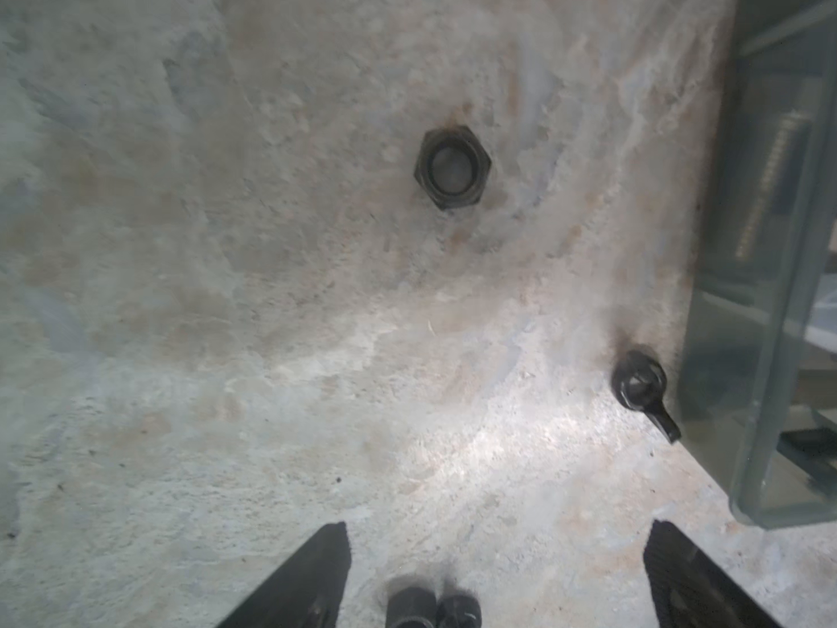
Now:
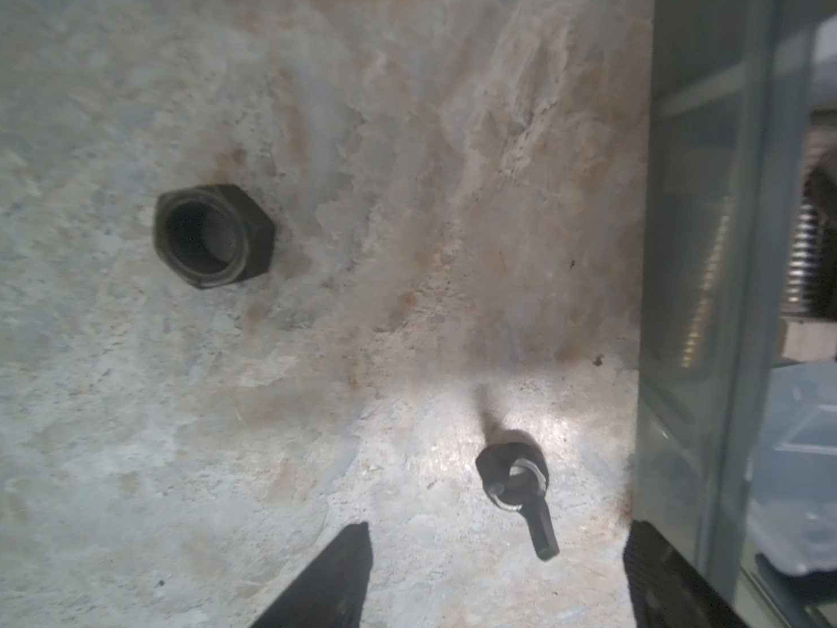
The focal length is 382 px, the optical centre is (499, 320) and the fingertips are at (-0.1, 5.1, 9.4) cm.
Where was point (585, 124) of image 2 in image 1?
[718, 99]
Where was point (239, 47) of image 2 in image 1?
[482, 23]
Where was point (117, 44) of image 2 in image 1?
[392, 14]
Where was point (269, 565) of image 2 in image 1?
[431, 463]
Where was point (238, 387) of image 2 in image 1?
[433, 301]
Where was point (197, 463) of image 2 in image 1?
[389, 368]
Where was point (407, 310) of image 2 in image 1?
[573, 240]
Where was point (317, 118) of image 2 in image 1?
[530, 82]
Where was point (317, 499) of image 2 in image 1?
[479, 402]
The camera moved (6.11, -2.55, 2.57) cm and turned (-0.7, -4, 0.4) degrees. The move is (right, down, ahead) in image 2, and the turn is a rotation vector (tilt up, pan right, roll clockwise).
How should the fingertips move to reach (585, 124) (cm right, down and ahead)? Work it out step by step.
In image 1: (718, 99)
Lens distortion: small
Without the rotation = (718, 99) rotated by (0.7, 4, -0.4) degrees = (755, 81)
Disparity in x = 755 - 585 = 170 px
Pixels from centre = 755 - 499 = 256 px
Depth = (focal length × move right - pixels from centre × move ahead) / disparity = (382 × 6.11 - 256 × 2.57) / 170 = (2334.02 - 657.92) / 170 = 1676.1 / 170 = 9.9 cm
Right of the camera ≈ 2.2 cm
Down from the camera ≈ -4.7 cm
From the fingertips = (right, down, depth) - fingertips = (2.2, -4.7, 9.9) - (-0.1, 5.1, 9.4) = (2.3, -9.8, 0.5) cm
Would closing now pinch that exact spot? no
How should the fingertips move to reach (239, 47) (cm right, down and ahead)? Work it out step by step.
In image 1: (482, 23)
Lens distortion: small
Without the rotation = (482, 23) rotated by (0.7, 4, -0.4) degrees = (507, 16)
Disparity in x = 507 - 239 = 268 px
Pixels from centre = 507 - 499 = 8 px
Depth = (focal length × move right - pixels from centre × move ahead) / disparity = (382 × 6.11 - 8 × 2.57) / 268 = (2334.02 - 20.56) / 268 = 2313.46 / 268 = 8.6 cm
Right of the camera ≈ -5.9 cm
Down from the camera ≈ -5.8 cm
From the fingertips = (right, down, depth) - fingertips = (-5.9, -5.8, 8.6) - (-0.1, 5.1, 9.4) = (-5.8, -10.9, -0.8) cm
Would closing now pinch that exact spot? no
